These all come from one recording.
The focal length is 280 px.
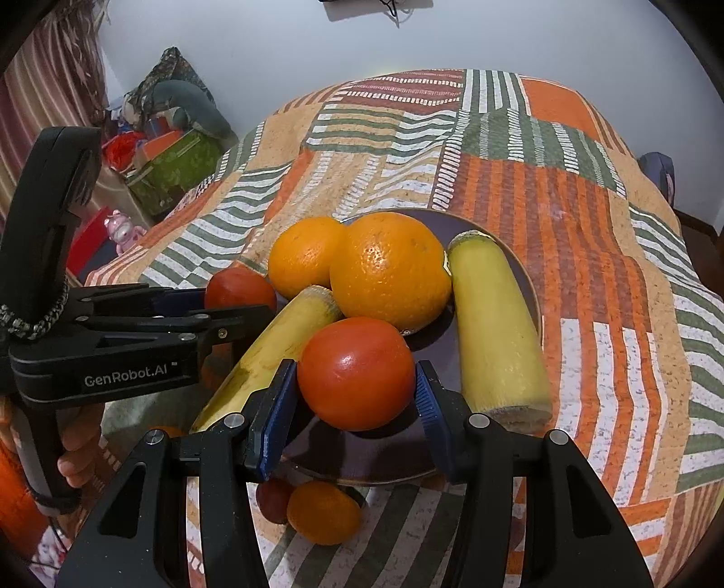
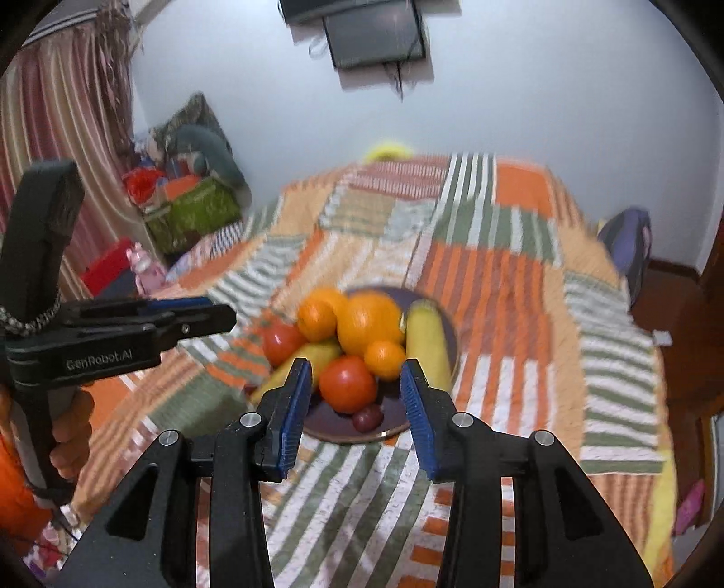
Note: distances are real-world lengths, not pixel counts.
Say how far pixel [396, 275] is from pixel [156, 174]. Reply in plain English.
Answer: Just about 1686 millimeters.
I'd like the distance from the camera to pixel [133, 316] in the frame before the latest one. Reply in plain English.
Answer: Its depth is about 135 millimeters.
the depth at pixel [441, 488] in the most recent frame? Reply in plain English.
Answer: The camera is 166 millimeters from pixel [441, 488] in the most recent frame.
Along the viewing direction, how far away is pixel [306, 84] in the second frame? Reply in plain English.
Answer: Approximately 1024 millimeters.
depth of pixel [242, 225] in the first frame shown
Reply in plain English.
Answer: I'd estimate 325 millimeters.
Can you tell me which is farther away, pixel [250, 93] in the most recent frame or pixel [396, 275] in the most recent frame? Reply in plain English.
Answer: That's pixel [250, 93] in the most recent frame.
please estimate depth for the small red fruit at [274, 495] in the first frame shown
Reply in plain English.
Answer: 111 millimeters from the camera.
